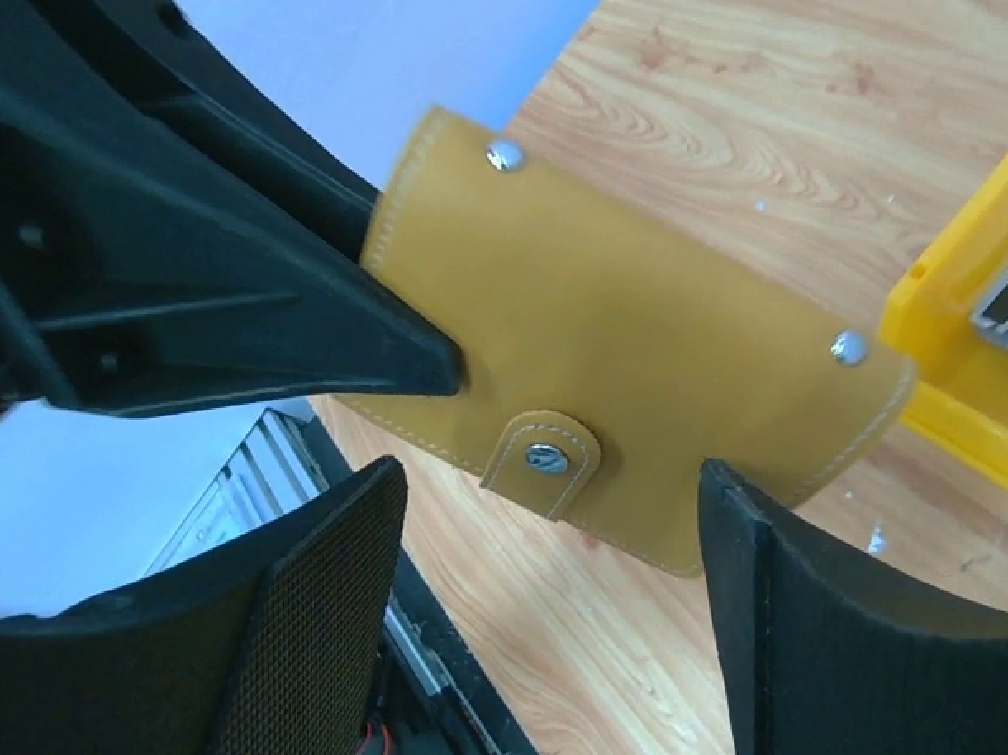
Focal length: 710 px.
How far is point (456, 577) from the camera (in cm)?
50.6
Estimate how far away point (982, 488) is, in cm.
35.0
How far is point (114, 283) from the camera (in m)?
0.138
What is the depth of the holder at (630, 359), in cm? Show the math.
Actual size ≈ 10.4 cm
Opposite edges: (366, 244), (823, 486)
Size in pixels = √((823 − 366)² + (486 − 244)²) = 517 px
Depth = focal length × actual size / size in pixels = 710 × 10.4 / 517 = 14.3 cm
